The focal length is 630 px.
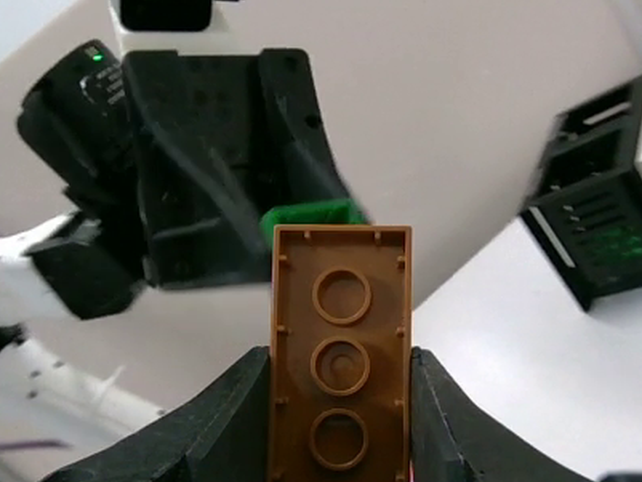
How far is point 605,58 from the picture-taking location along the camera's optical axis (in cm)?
91.9

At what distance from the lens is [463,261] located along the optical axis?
911 millimetres

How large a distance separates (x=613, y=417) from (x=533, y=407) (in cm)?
8.0

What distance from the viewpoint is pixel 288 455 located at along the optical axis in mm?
133

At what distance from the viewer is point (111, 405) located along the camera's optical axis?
1.783 feet

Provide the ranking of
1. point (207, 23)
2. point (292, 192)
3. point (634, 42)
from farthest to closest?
point (634, 42) → point (207, 23) → point (292, 192)

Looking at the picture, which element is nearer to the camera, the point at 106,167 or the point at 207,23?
the point at 207,23

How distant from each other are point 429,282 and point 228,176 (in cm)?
69.6

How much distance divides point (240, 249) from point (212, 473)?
0.456 ft

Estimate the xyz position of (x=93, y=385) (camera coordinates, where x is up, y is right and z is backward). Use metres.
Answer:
(-0.126, -0.198, -0.554)

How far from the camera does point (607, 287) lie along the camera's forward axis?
0.581 meters

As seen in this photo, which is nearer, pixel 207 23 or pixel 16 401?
pixel 207 23

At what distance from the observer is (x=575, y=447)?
1.553 feet

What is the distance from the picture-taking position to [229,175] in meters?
0.242

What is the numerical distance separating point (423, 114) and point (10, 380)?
1.955 feet

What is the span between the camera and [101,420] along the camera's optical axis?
53.6 cm

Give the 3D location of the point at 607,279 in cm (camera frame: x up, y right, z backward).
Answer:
(-3.6, 27.1, -57.5)

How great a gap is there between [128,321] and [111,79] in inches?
20.88

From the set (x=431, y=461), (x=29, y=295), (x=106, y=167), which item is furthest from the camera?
(x=29, y=295)

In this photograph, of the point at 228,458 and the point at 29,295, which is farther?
the point at 29,295

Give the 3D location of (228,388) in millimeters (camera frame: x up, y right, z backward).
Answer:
(-27, -17, -114)

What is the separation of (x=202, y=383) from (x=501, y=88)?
585 millimetres

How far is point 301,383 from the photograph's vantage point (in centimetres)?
13.7
